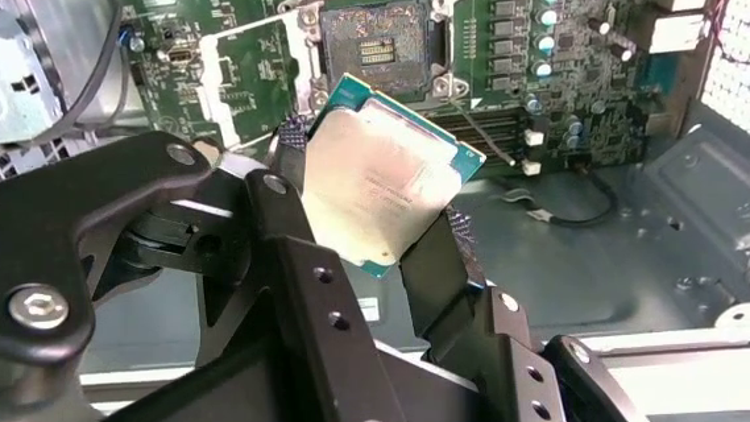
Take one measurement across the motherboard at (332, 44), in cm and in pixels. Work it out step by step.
Actual span: about 30.0 cm
Edge pixels: (125, 44), (695, 44)
Span in the image = 695 - 125 = 570 px
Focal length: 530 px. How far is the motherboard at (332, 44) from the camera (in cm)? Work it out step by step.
Distance = focal length * actual span / span in the image = 530 * 30.0 / 570 = 27.9 cm
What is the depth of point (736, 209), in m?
0.225
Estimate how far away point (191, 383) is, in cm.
6.6
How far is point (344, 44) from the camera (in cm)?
29.0
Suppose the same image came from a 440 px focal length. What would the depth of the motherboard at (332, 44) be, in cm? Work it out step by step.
Distance = focal length * actual span / span in the image = 440 * 30.0 / 570 = 23.2 cm
